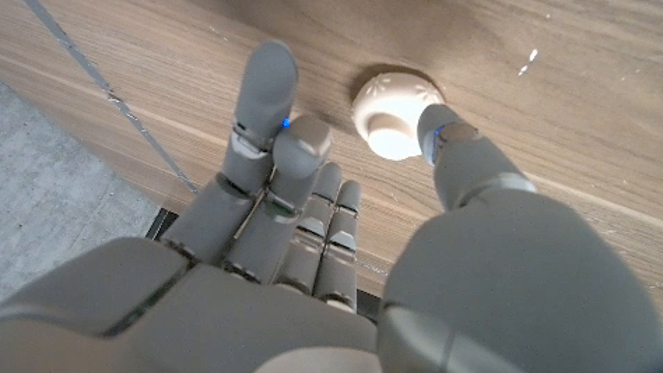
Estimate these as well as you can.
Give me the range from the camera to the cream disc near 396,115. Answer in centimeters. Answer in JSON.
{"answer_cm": 16.0}
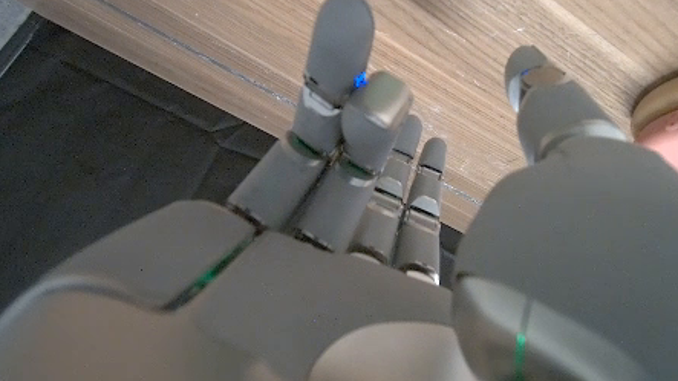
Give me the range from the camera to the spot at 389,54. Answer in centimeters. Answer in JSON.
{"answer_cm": 27.3}
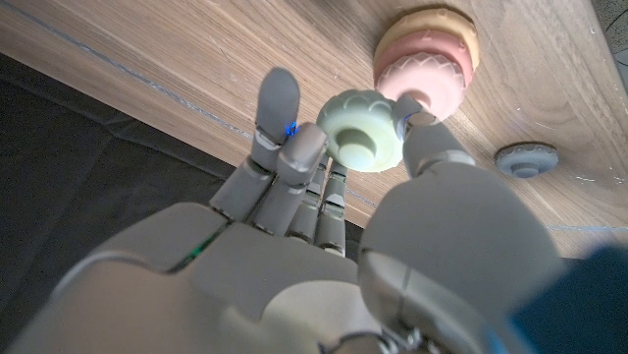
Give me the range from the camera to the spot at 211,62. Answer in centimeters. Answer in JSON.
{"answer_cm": 31.3}
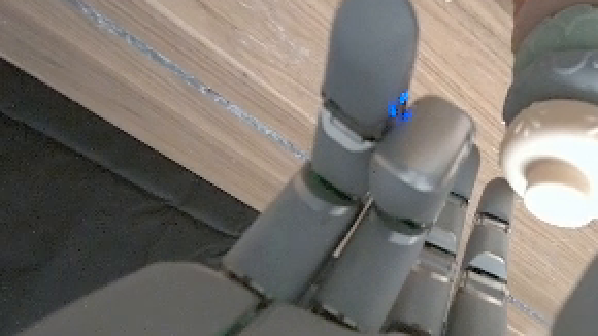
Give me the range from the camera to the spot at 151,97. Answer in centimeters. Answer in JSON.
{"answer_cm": 57.2}
